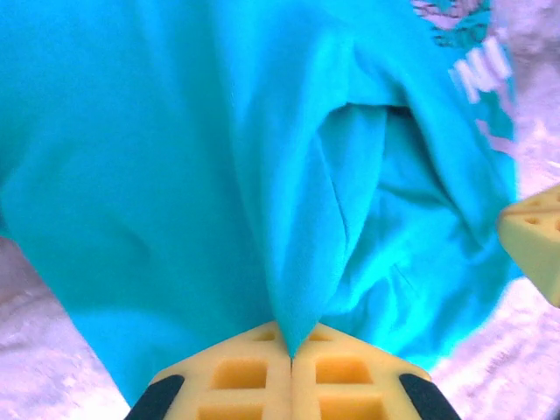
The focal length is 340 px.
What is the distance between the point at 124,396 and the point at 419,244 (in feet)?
0.585

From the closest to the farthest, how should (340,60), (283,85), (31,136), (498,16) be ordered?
1. (31,136)
2. (283,85)
3. (340,60)
4. (498,16)

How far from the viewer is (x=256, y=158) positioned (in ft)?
0.468

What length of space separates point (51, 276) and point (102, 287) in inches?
0.68

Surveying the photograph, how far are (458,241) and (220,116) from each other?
182mm

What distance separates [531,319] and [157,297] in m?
0.315

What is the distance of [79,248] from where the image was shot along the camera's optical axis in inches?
4.94

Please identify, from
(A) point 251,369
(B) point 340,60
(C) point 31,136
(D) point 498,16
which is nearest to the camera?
(A) point 251,369

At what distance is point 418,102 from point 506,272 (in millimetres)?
142

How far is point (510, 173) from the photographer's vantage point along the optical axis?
0.273 meters

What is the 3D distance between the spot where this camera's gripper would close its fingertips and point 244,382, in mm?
23

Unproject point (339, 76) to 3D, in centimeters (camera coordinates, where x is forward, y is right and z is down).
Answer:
(17.7, 2.8, -6.9)

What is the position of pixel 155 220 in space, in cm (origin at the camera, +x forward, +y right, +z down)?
(13.8, -5.2, 0.4)

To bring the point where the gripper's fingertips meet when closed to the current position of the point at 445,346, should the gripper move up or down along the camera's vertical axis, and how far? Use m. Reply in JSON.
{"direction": "down", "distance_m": 0.054}

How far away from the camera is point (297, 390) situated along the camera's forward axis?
0.191ft

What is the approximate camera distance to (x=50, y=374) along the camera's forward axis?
0.409 ft

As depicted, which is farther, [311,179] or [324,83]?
[324,83]

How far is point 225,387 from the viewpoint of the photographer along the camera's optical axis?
70 mm

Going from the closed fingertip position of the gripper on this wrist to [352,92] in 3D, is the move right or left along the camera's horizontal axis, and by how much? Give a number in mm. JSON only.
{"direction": "right", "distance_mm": 36}

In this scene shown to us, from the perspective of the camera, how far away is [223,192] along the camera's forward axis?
148 mm

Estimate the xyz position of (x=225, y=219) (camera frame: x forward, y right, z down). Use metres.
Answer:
(0.148, -0.025, 0.004)

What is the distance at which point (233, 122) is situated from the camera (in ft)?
0.479

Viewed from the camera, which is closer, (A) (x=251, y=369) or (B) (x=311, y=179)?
(A) (x=251, y=369)

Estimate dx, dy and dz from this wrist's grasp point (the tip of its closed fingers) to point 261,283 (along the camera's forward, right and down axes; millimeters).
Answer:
(57, -11, -3)

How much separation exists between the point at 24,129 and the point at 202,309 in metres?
0.093

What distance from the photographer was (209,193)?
14.6cm

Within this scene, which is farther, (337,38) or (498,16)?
(498,16)
